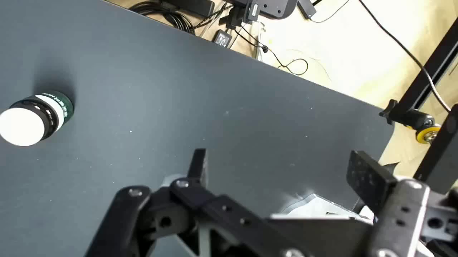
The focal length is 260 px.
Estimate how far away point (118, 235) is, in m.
0.084
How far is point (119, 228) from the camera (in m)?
0.087
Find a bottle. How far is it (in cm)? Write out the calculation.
Location: (37, 115)
Endpoints: (26, 97), (45, 139)
Apparent span = √((45 − 26)² + (139 − 97)²) = 46 px
Actual span ≈ 6.8 cm
Depth = focal length × actual span / apparent span = 260 × 6.8 / 46 = 38.4 cm
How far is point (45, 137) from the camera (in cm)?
38.5
